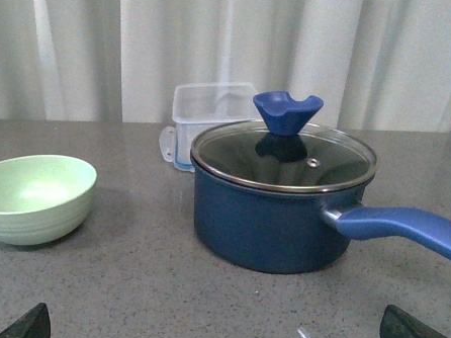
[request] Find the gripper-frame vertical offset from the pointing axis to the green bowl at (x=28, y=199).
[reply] down by 13.7 cm
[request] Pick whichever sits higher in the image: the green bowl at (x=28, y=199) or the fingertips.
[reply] the green bowl at (x=28, y=199)
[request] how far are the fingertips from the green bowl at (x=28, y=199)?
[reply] approximately 40.4 cm
